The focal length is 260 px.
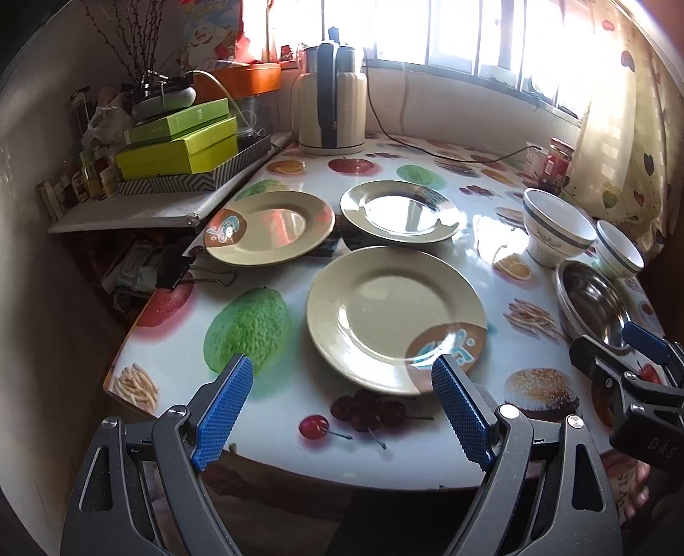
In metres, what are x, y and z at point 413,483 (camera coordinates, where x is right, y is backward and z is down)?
(0.045, -0.123, 0.120)

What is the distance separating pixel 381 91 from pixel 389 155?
26.2cm

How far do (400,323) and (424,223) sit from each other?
14.8 centimetres

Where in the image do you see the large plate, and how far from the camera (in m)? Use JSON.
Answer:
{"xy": [396, 317], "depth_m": 0.209}

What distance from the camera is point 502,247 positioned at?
11.14 inches

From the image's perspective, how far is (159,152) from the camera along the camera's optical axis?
1.145 ft

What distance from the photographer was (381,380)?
16.3 cm

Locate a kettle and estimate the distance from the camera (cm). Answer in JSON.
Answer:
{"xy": [331, 101], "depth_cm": 35.6}

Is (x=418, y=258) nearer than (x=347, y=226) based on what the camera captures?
Yes

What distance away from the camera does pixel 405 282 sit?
235 millimetres

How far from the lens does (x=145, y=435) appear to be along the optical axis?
2.25 inches

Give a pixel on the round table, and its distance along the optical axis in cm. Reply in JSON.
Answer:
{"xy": [274, 432], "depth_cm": 14.7}

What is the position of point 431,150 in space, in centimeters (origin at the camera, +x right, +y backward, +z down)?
(22.2, -54.7, -33.0)

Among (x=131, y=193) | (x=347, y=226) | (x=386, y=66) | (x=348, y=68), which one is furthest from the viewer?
(x=386, y=66)

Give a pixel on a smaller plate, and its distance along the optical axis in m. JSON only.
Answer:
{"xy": [269, 227], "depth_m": 0.288}

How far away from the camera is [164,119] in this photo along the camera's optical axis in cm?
30.2

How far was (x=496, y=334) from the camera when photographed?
19.7cm

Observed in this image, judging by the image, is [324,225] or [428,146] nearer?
[324,225]

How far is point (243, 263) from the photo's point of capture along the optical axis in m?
0.230

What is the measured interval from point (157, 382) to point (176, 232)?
2.081 ft

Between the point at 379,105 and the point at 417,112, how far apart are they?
4.14 inches
